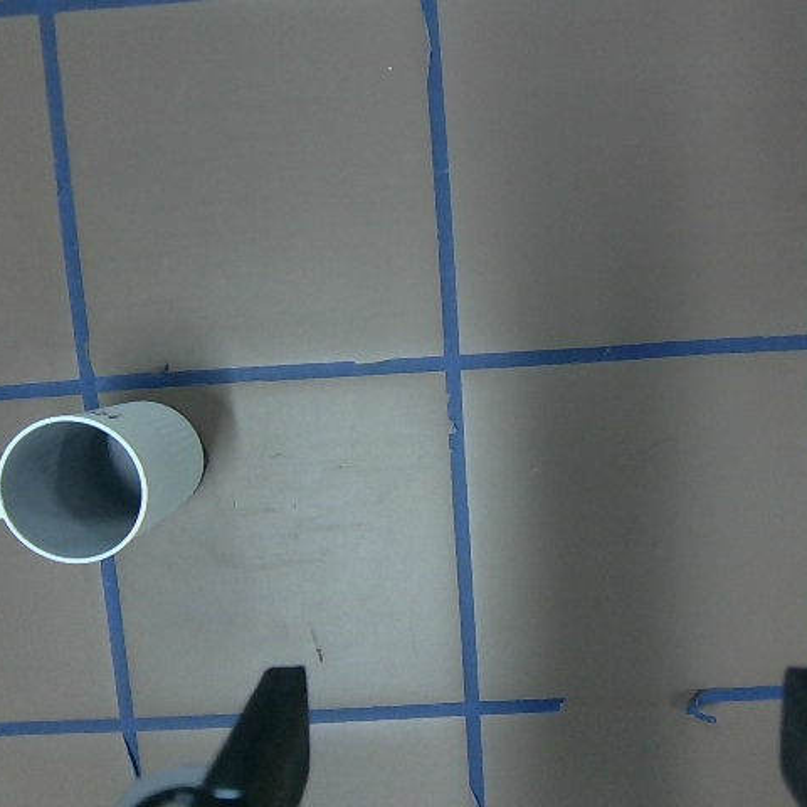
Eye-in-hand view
The approach-axis offset between the TCP and the mug at x=88, y=479 is 0.342 m.
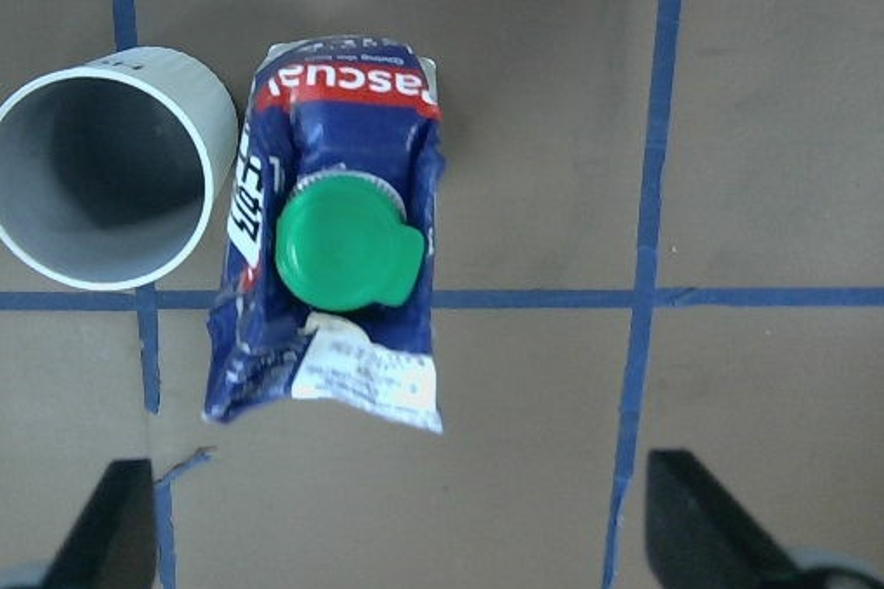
The approach-axis offset between the TCP and the mug at x=106, y=158 is 0.223 m.
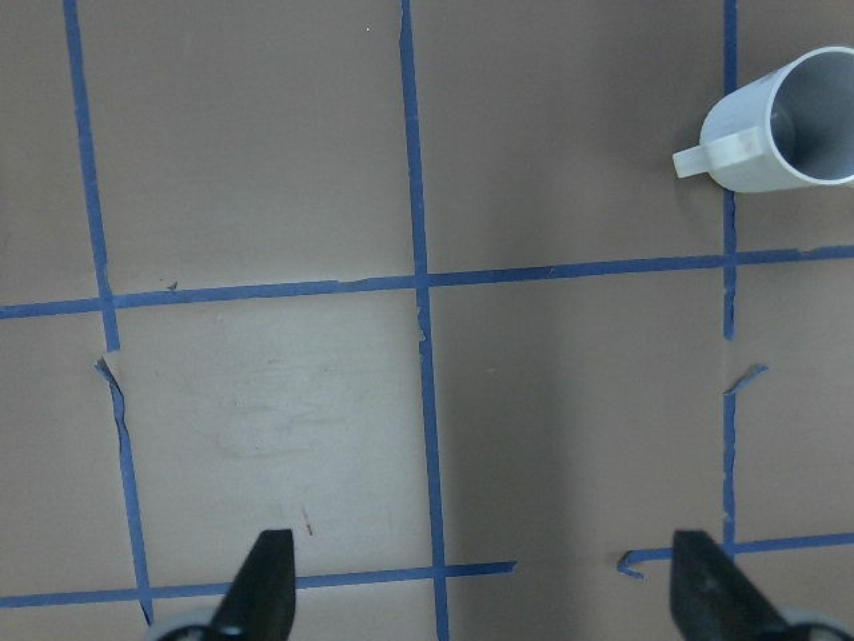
The approach-axis offset between the TCP and the mug at x=754, y=139 is 0.234 m.
